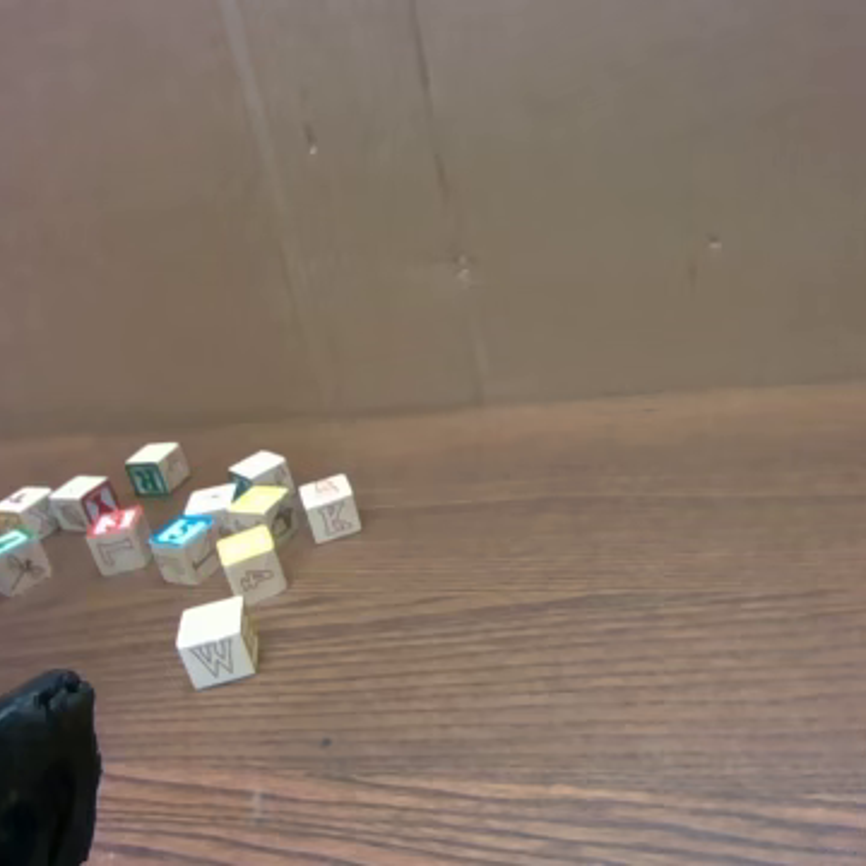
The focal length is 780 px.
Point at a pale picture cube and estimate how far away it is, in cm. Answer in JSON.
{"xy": [251, 564], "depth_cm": 44.2}
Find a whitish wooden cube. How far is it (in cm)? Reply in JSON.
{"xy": [217, 638], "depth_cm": 37.9}
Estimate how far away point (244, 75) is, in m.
0.585
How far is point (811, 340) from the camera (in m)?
0.586
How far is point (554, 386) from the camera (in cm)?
64.4
